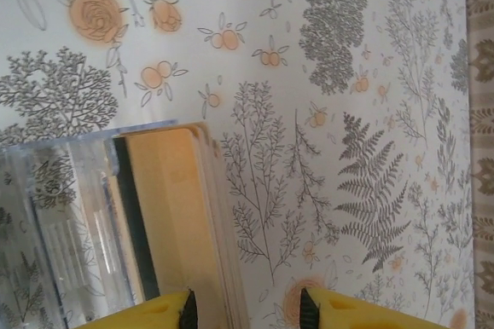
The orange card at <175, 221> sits 3.4 cm from the gripper's fingertips.
